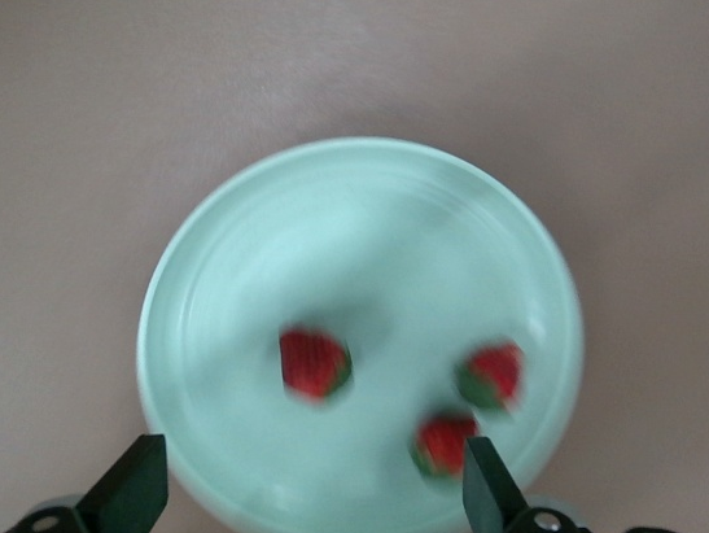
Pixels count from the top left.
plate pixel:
(319, 227)
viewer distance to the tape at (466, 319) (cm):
Not in this picture.
